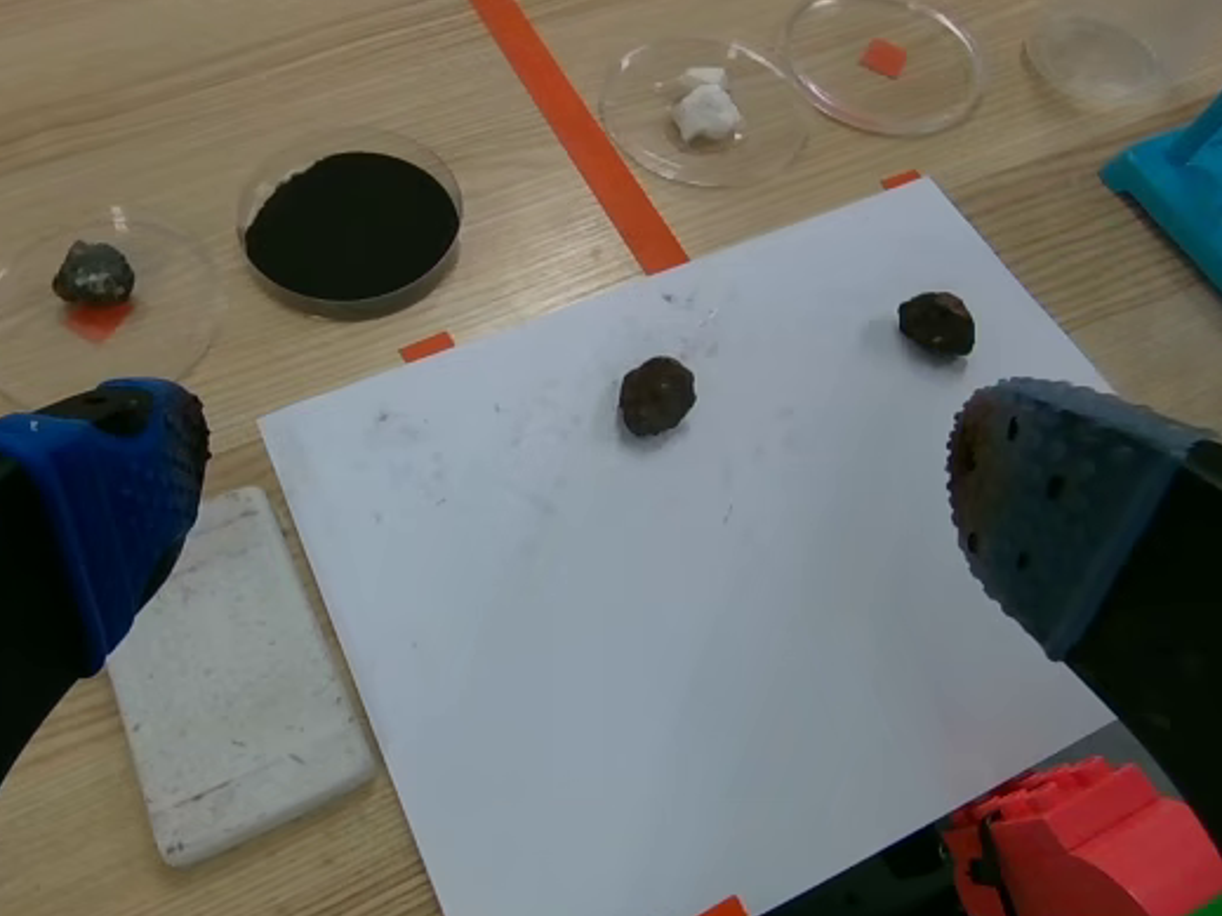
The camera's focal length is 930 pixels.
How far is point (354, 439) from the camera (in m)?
0.33
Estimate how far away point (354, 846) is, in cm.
26.5
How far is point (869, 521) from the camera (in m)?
0.32
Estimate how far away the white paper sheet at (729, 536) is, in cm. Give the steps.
Physical span: about 21.2 cm
Edges: (635, 283), (852, 863)
Span in the image = sqrt((852 - 635)^2 + (863 - 283)^2) = 619 px
Depth = focal length * physical span / span in the image = 930 * 21.2 / 619 = 31.9 cm
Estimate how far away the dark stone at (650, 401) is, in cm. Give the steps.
Physical span: about 2.9 cm
Edges: (626, 426), (684, 367)
Span in the image = sqrt((684 - 626)^2 + (426 - 367)^2) = 83 px
Depth = focal length * physical span / span in the image = 930 * 2.9 / 83 = 32.5 cm
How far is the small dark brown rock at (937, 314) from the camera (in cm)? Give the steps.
Physical span: about 2.2 cm
Edges: (937, 293), (937, 352)
Span in the image = 352 - 293 = 59 px
Depth = focal length * physical span / span in the image = 930 * 2.2 / 59 = 34.7 cm
